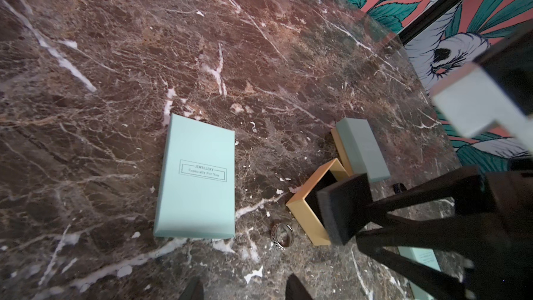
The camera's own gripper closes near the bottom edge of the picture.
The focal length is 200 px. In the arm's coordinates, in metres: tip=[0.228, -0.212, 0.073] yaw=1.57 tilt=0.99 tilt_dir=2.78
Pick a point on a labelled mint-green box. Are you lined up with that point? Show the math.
Labelled mint-green box: at (194, 179)
Where the gripper would land if it went straight down: (202, 281)
Error right in the image ≈ -0.020 m
Error up in the image ≈ 0.060 m
Image right, in the arm's axes = (cos(yaw), sin(yaw)) = (cos(1.57), sin(1.57)) = (0.001, 1.000)
Image up, in the arm's axes = (-sin(yaw), cos(yaw)) = (-1.000, 0.001)
Move = error right × image right + error up × image up = -0.020 × (0.001, 1.000) + 0.060 × (-1.000, 0.001) = (-0.060, -0.020) m
Target = tip + move = (0.228, -0.212) + (-0.060, -0.020) = (0.168, -0.232) m
Distance to move = √((-0.060)² + (-0.020)²) = 0.063 m
Lined up (within 0.02 m)? 0.063 ≥ 0.02, so no
